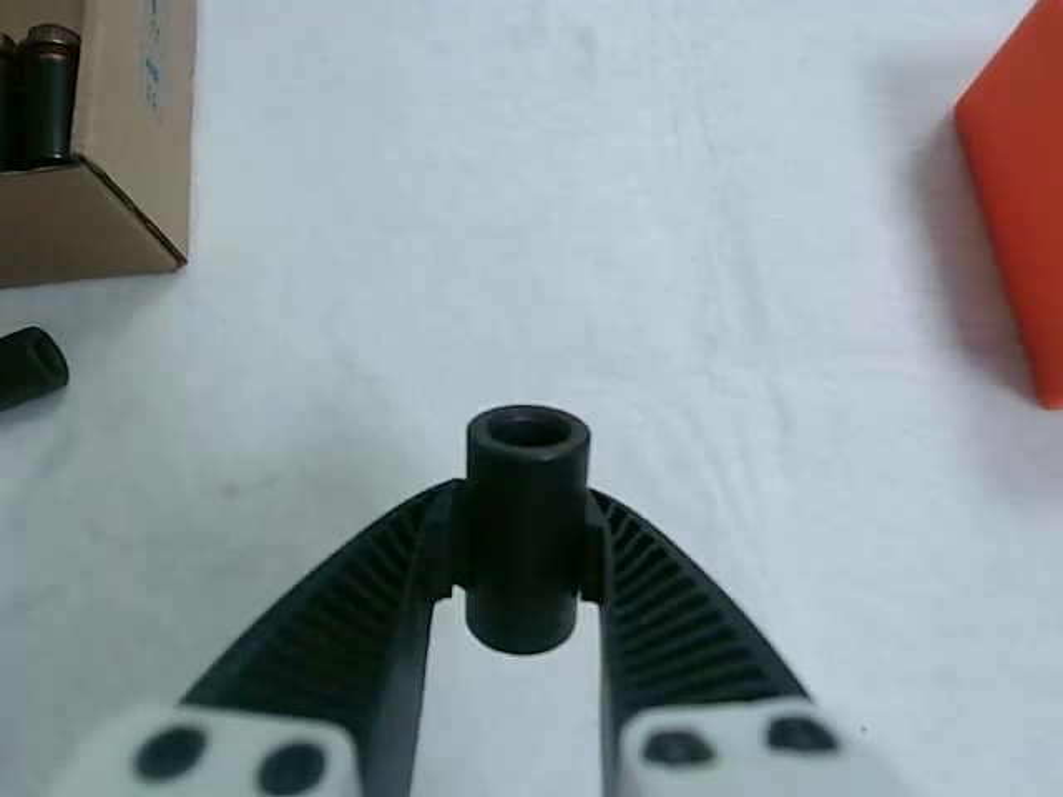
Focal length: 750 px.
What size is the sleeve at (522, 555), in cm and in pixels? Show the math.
Physical size ≈ 4.4 cm
Opposite edges: (519, 655), (528, 406)
Size in pixels = √((528 - 519)² + (655 - 406)²) = 249 px
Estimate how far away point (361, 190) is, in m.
0.224
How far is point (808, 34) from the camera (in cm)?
23.9
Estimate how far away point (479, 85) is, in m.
0.234
